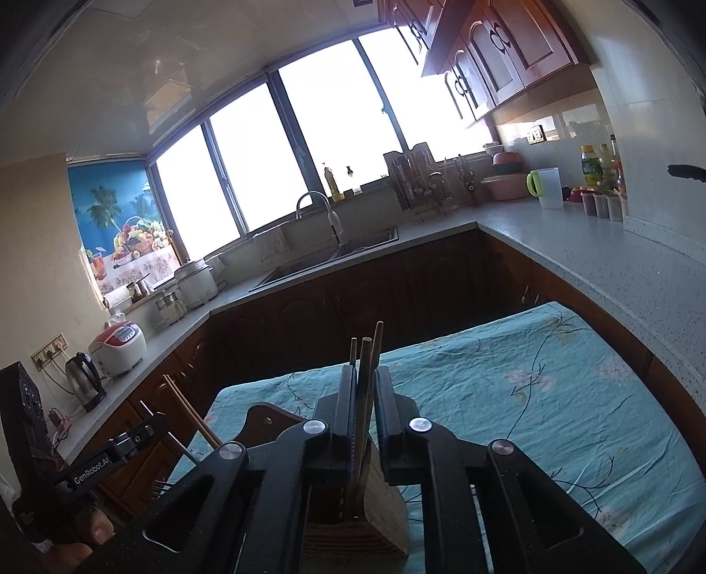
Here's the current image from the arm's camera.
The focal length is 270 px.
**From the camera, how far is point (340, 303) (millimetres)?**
1232mm

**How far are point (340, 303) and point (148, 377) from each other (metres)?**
0.936m

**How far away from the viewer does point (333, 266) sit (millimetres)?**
1167mm

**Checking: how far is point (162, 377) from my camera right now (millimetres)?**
928mm

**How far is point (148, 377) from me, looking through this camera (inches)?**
33.9in

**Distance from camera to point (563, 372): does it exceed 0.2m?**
yes

